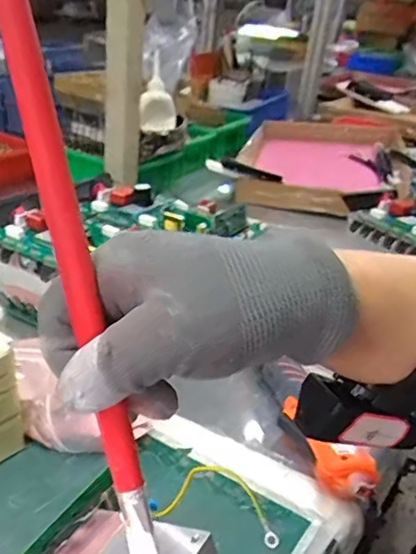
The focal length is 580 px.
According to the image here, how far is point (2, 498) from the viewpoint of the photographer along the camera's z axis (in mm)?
454

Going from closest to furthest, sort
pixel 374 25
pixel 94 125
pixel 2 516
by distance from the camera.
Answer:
1. pixel 2 516
2. pixel 94 125
3. pixel 374 25

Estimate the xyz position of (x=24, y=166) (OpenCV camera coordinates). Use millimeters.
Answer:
(-334, -200, 1065)

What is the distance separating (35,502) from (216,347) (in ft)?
1.044

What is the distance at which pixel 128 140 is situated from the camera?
917 millimetres

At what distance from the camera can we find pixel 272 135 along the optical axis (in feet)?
4.716

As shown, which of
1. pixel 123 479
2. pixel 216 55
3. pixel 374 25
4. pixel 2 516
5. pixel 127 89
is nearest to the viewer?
pixel 123 479

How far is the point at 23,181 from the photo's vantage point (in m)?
1.067

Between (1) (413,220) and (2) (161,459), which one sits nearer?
(2) (161,459)

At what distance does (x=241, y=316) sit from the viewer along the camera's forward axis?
0.215m

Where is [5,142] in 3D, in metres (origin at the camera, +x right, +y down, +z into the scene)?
(-0.396, -0.260, 1.143)

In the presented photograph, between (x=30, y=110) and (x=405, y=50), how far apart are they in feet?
8.508

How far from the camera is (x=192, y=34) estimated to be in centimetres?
116.3

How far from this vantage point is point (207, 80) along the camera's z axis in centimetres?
146.8

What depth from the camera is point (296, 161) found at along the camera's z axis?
142.2 centimetres

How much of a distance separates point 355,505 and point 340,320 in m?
0.309

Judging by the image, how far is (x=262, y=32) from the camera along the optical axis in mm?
1836

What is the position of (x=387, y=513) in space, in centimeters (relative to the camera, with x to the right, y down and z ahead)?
(18.5, 24.3, 58.1)

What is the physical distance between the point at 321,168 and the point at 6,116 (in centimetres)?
68.8

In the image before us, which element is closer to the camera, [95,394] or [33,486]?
[95,394]

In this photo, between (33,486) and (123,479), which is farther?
(33,486)

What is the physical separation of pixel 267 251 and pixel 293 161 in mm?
482

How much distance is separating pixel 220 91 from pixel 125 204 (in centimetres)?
81.7
